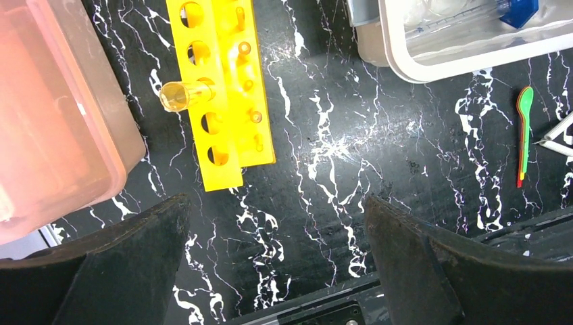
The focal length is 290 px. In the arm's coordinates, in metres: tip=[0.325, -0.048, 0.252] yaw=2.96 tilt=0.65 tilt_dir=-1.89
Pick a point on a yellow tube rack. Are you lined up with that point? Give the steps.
Yellow tube rack: at (219, 89)
Spot straight below the gripper: (261, 138)
Offset right in the image ≈ -0.041 m
Offset up in the image ≈ 0.058 m
Image right, in the arm's axes = (cos(yaw), sin(yaw)) = (cos(2.96), sin(2.96)) = (-0.984, 0.181)
Image up, in the arm's axes = (-sin(yaw), cos(yaw)) = (-0.181, -0.984)
Move = offset right * image right + offset up * image up = -0.041 * (-0.984, 0.181) + 0.058 * (-0.181, -0.984) = (0.030, -0.064) m
New position = tip + move = (0.325, -0.048) + (0.030, -0.064) = (0.355, -0.112) m
Length of the move = sqrt(0.030^2 + (-0.064)^2) = 0.071 m
Lined up (within 0.02 m)? 0.071 >= 0.02, so no
